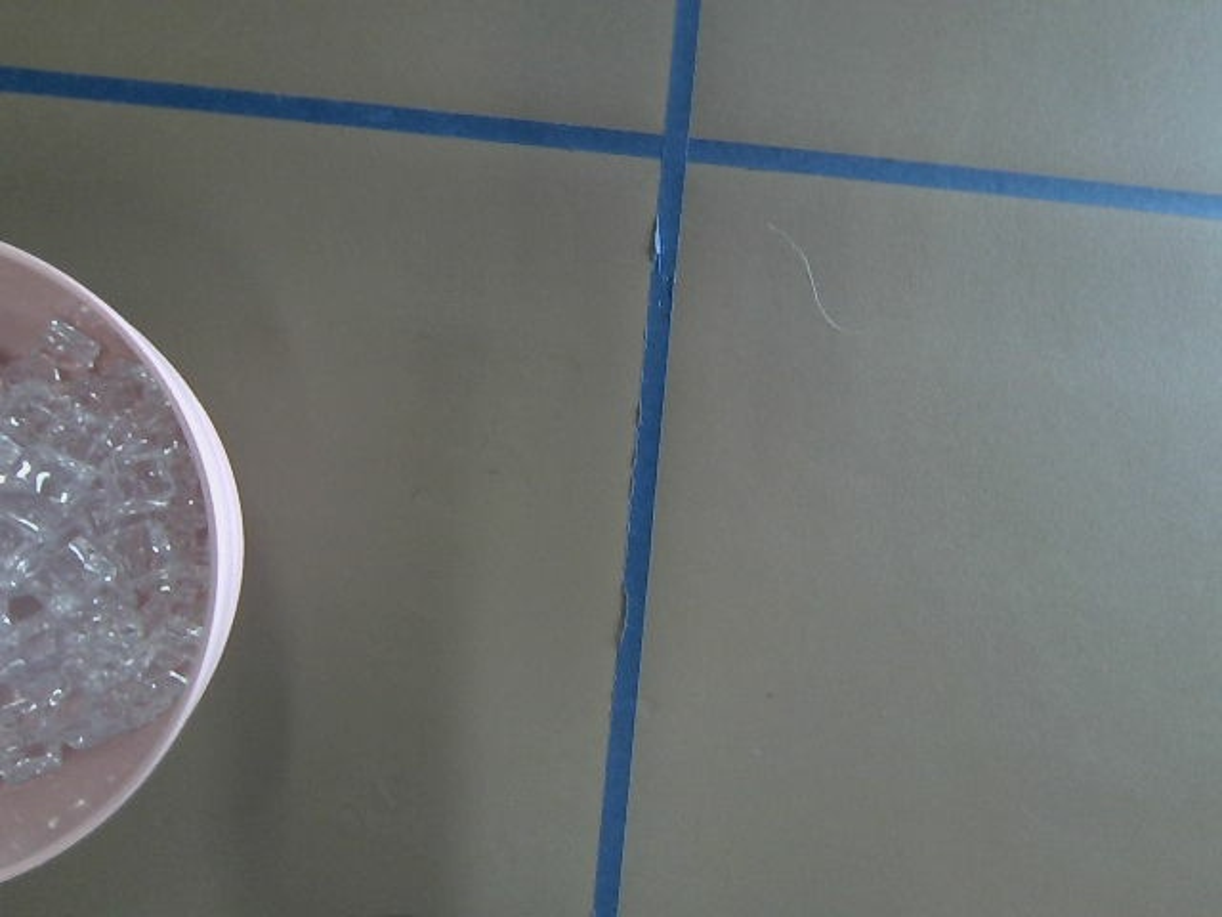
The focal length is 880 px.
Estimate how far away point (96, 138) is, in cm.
35.4
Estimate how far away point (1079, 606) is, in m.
0.372
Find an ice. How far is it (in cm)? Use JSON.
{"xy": [104, 524], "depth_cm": 31.6}
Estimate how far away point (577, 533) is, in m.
0.363
